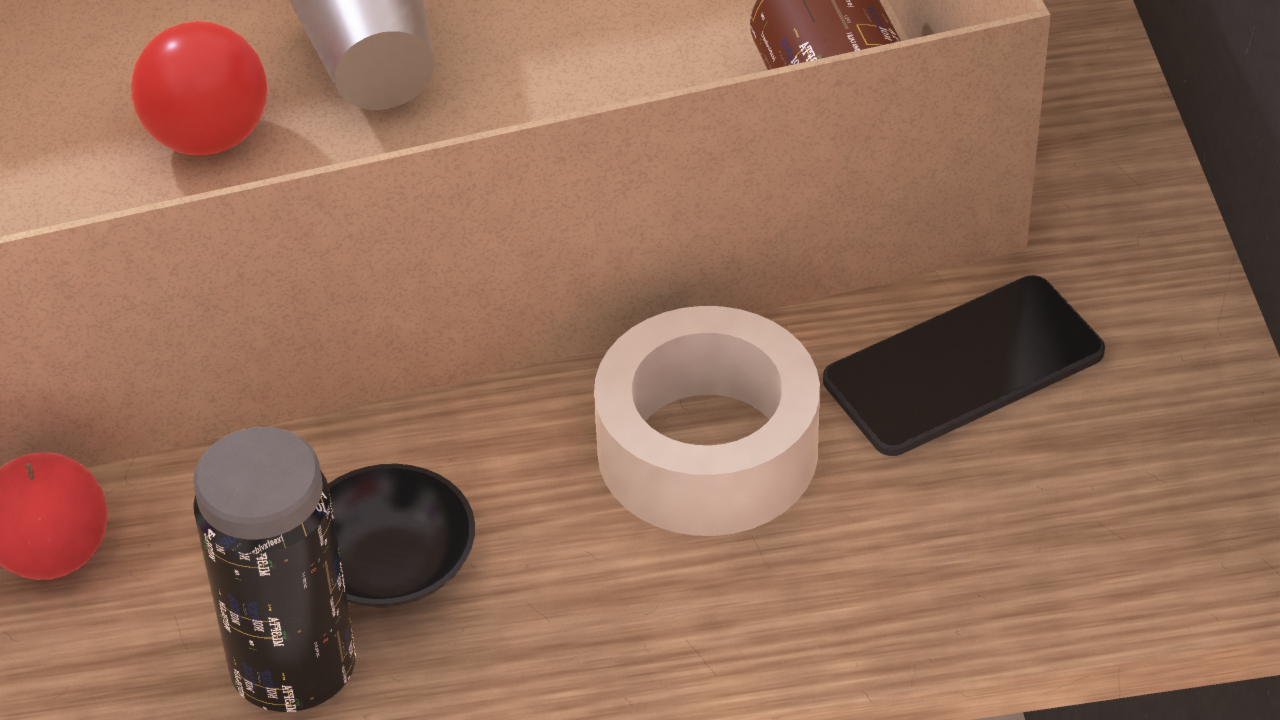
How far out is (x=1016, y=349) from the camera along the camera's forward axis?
1545 mm

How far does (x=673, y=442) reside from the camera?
1.46m

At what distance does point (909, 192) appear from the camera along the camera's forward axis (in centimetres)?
154.4

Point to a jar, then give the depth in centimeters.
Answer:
(274, 568), 132.2 centimeters

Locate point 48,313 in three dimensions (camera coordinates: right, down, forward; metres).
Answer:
(-0.289, -0.023, 1.431)

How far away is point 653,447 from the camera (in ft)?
4.77

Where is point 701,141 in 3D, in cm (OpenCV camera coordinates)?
(3.1, -11.0, 147.3)

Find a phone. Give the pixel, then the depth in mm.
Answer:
[962, 365], 1538 mm

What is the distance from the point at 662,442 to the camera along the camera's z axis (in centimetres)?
145.6

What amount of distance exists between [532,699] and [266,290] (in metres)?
0.24

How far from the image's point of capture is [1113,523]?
147.5 cm

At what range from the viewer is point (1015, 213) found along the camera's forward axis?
1.58 meters

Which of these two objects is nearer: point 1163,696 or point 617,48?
point 617,48

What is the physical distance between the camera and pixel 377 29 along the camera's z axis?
163.1cm

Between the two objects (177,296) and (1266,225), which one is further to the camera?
(1266,225)

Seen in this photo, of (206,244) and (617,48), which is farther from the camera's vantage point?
(617,48)

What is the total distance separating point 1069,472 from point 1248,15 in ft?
0.84

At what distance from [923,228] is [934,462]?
13.8 centimetres

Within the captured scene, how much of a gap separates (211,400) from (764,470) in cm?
29.0
